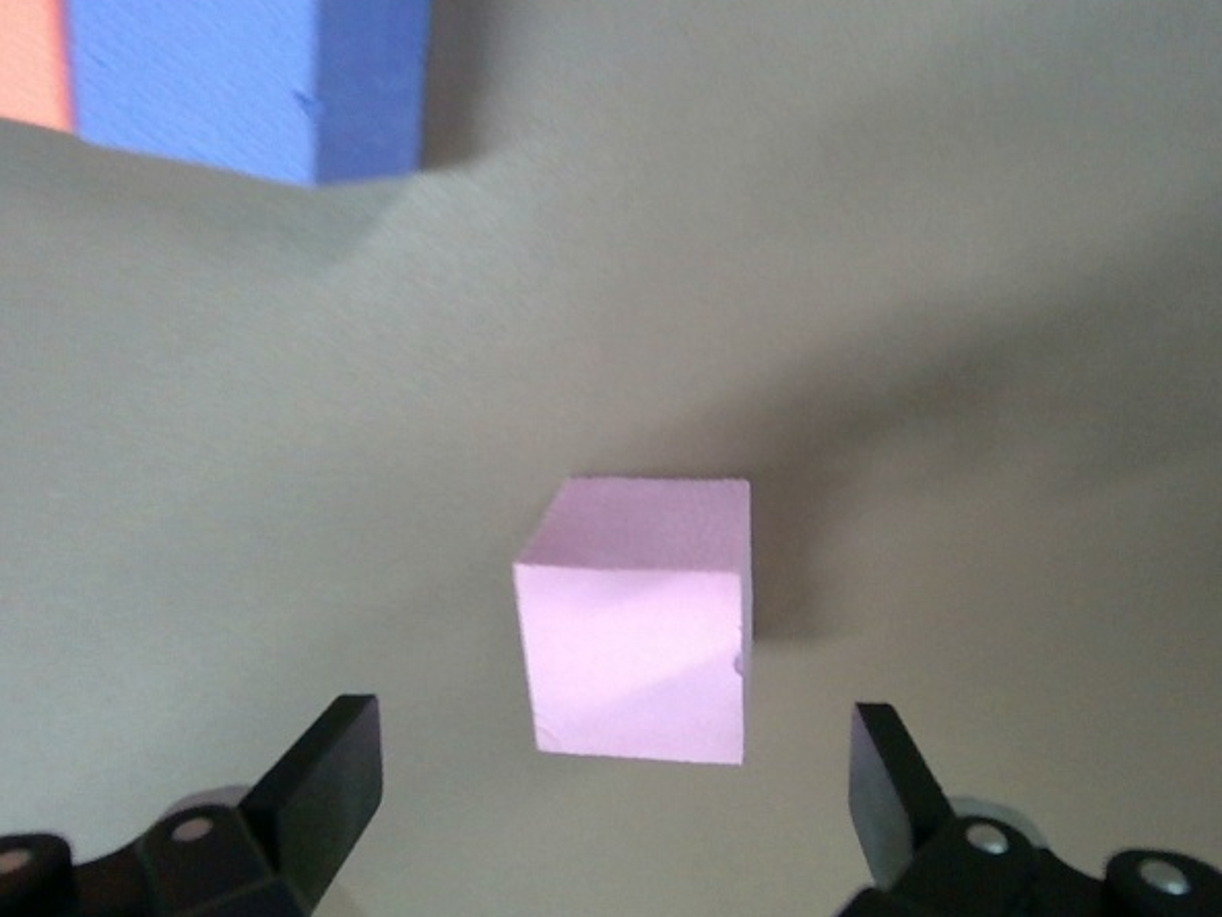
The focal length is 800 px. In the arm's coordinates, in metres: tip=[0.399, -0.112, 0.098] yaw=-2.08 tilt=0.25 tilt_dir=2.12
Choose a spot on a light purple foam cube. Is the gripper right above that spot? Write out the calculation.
Light purple foam cube: pixel (634, 566)
Where the gripper would land: (650, 621)
Error right in the picture ≈ -0.004 m
Error up in the picture ≈ 0.015 m
Picture right, in the arm's axes = (cos(yaw), sin(yaw)) = (cos(-2.08), sin(-2.08)) = (-0.487, -0.873)
Picture up, in the arm's axes = (-sin(yaw), cos(yaw)) = (0.873, -0.487)
Move = error right · picture right + error up · picture up = -0.004 · (-0.487, -0.873) + 0.015 · (0.873, -0.487) = (0.015, -0.004) m
Goal = tip + move = (0.399, -0.112) + (0.015, -0.004) = (0.414, -0.116) m
Length of the move = √(0.015² + (-0.004)²) = 0.016 m
Lined up (within 0.02 m)? 0.016 < 0.02, so yes
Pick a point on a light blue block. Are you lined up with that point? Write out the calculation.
Light blue block: pixel (250, 54)
Where the gripper would land: (650, 621)
Error right in the picture ≈ -0.083 m
Error up in the picture ≈ 0.139 m
Picture right, in the arm's axes = (cos(yaw), sin(yaw)) = (cos(-2.08), sin(-2.08)) = (-0.487, -0.873)
Picture up, in the arm's axes = (-sin(yaw), cos(yaw)) = (0.873, -0.487)
Move = error right · picture right + error up · picture up = -0.083 · (-0.487, -0.873) + 0.139 · (0.873, -0.487) = (0.162, 0.005) m
Goal = tip + move = (0.399, -0.112) + (0.162, 0.005) = (0.561, -0.107) m
Length of the move = √(0.162² + 0.005²) = 0.162 m
Lined up (within 0.02 m)? 0.162 ≥ 0.02, so no
